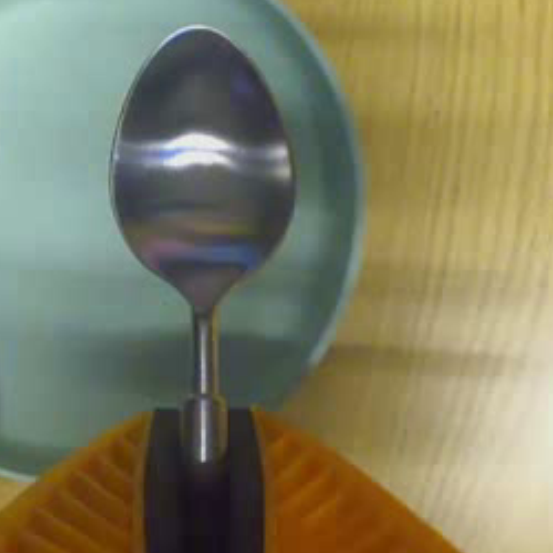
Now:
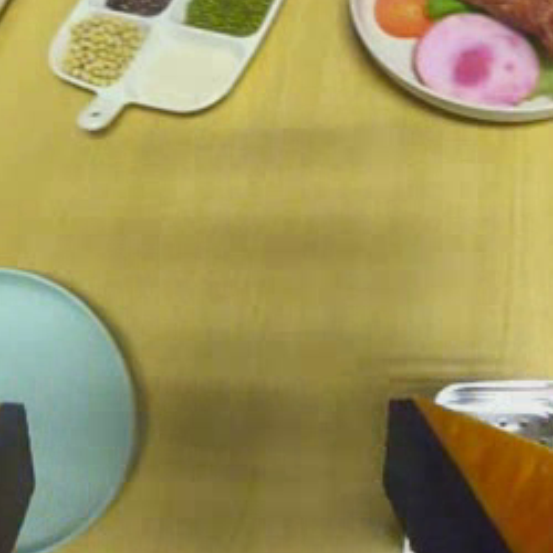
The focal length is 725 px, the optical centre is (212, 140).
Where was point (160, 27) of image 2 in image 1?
out of view
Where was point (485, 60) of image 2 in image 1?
out of view
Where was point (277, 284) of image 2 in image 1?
out of view
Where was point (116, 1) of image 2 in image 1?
out of view
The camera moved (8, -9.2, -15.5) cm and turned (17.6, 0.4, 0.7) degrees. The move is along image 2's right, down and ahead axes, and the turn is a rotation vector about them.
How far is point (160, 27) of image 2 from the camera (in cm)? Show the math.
In image 1: out of view, so can't triangulate
Depth ≈ 51.6 cm
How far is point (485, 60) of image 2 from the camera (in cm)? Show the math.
In image 1: out of view, so can't triangulate
Depth ≈ 42.5 cm
